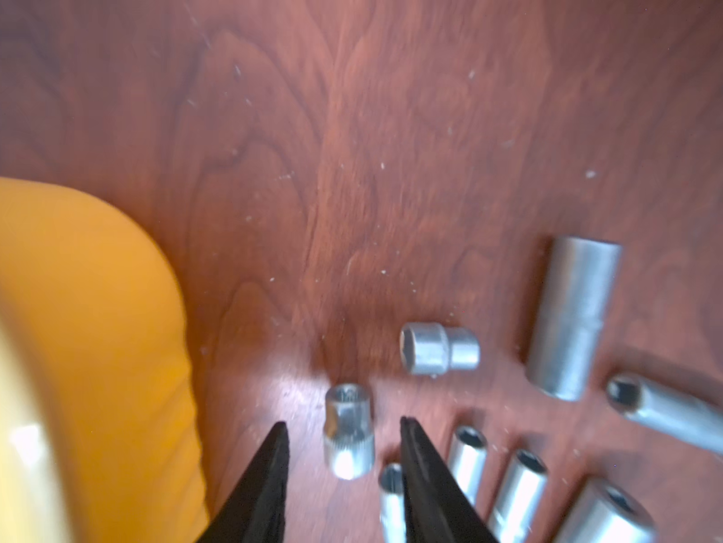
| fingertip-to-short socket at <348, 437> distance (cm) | 0.5 |
